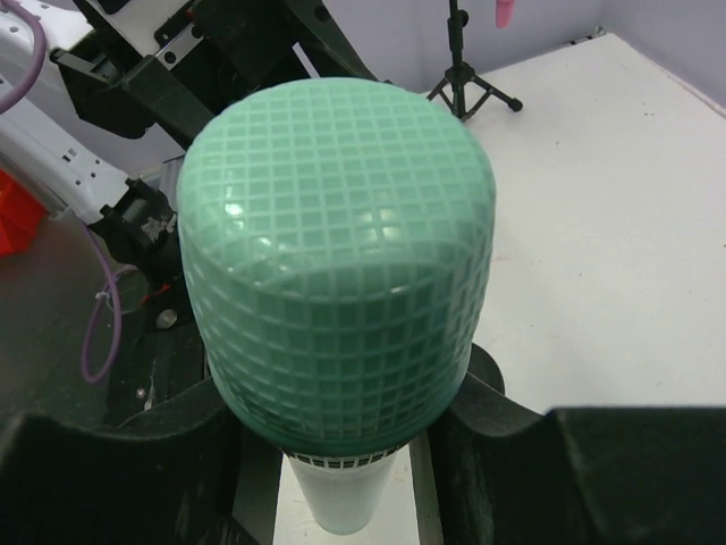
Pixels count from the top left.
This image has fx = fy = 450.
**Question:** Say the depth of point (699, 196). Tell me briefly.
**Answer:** 20.1 in.

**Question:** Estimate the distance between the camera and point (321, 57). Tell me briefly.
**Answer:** Looks like 9.7 in.

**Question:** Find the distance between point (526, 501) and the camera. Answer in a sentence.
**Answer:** I'd estimate 1.6 in.

